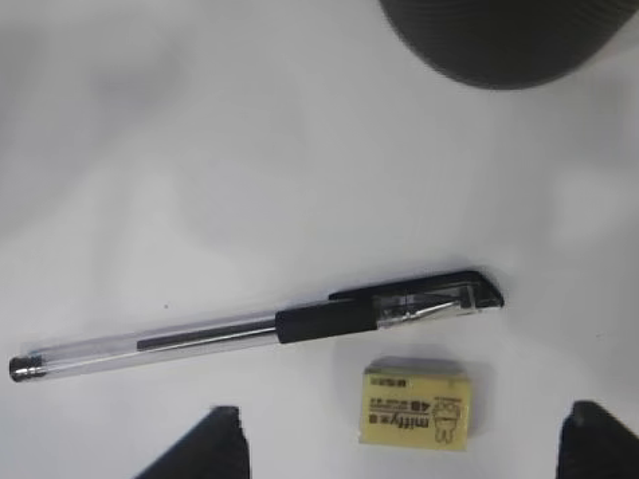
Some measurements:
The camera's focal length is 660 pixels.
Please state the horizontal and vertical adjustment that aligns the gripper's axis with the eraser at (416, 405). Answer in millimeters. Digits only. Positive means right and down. 6, 39
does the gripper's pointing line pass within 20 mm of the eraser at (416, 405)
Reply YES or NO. NO
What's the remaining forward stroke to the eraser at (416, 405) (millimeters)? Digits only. 62
